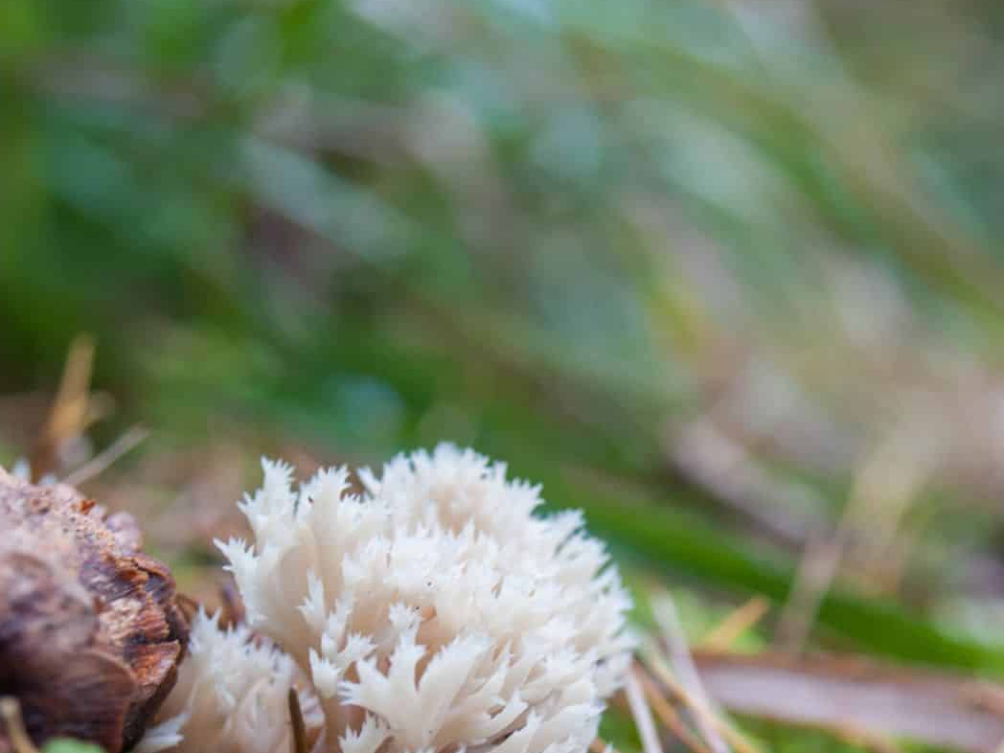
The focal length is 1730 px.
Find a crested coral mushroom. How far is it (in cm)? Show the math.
Location: (409, 646)
Edge pixels: (180, 683), (627, 611)
Size in the image = sqrt((627 - 180)**2 + (683 - 611)**2) = 453 px
Physical size ~ 4.8 cm
Distance = focal length * physical size / size in the image = 1730 * 4.8 / 453 = 18.3 cm
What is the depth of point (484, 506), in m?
0.20
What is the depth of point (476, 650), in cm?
17.6
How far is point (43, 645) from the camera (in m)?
0.16
